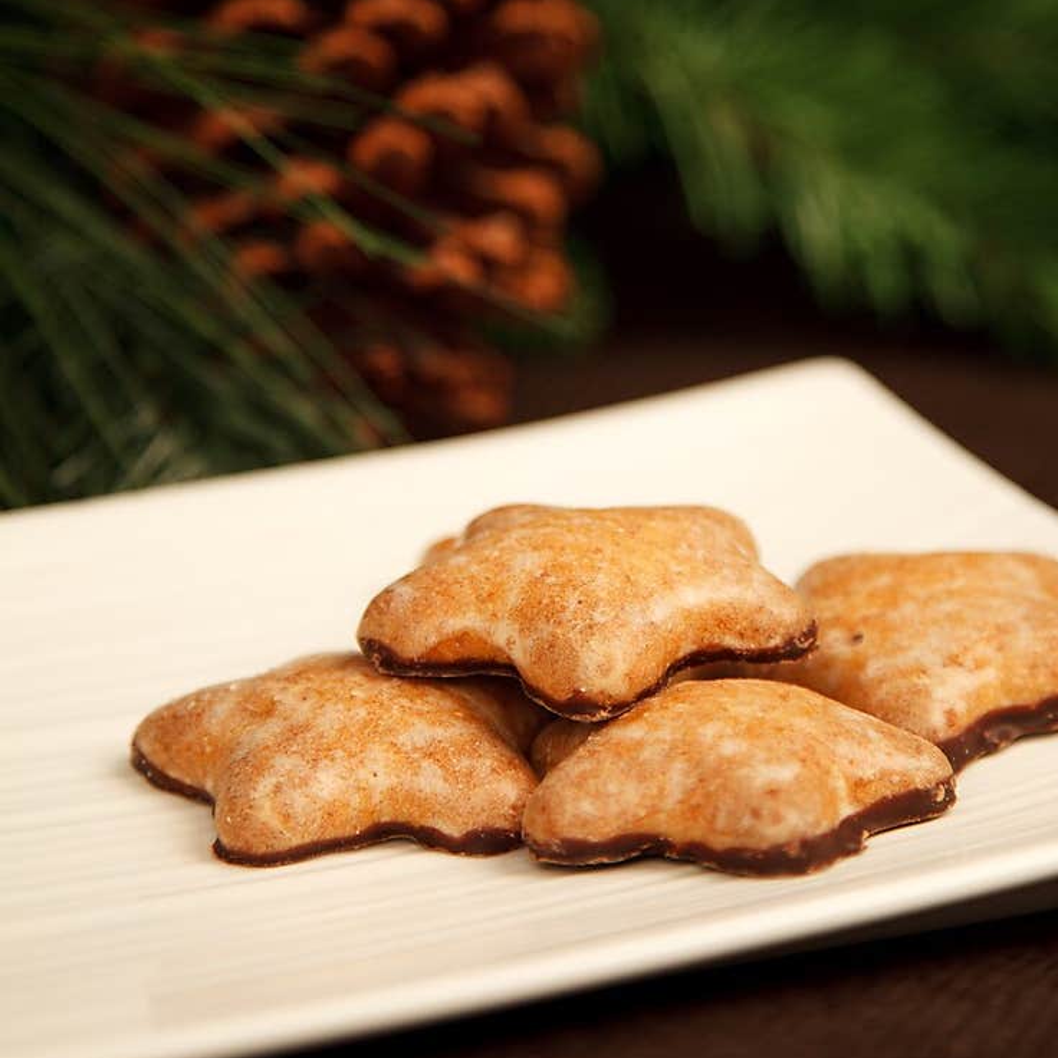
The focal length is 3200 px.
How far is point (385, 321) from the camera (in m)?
0.50
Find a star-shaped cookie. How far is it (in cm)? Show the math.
Pixel: (588, 604)
Edge pixels: (364, 617), (795, 592)
Apparent span = √((795 − 364)² + (617 − 592)²) = 432 px
Actual span ≈ 4.8 cm
Depth = focal length × actual span ÷ apparent span = 3200 × 4.8 ÷ 432 = 35.6 cm
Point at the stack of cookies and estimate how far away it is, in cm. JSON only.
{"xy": [644, 699], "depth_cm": 35.1}
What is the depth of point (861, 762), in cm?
34.2
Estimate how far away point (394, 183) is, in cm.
48.5
